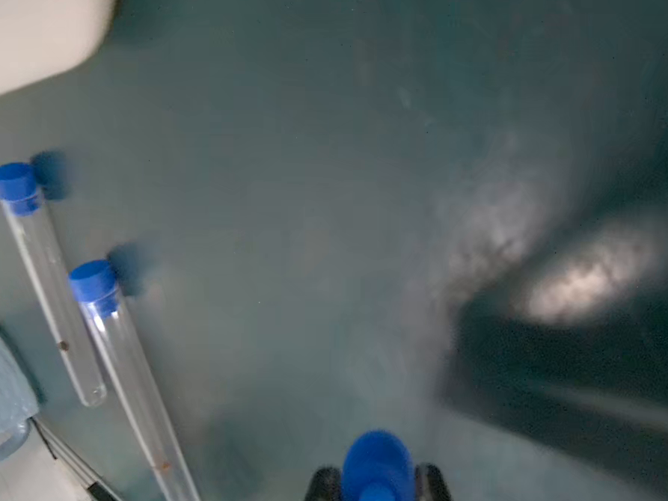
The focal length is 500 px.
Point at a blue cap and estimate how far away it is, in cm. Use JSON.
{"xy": [375, 464], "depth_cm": 8.3}
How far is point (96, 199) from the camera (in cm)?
19.6
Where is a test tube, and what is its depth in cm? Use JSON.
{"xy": [91, 281], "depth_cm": 20.3}
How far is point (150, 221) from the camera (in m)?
0.169
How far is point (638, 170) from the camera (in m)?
0.066
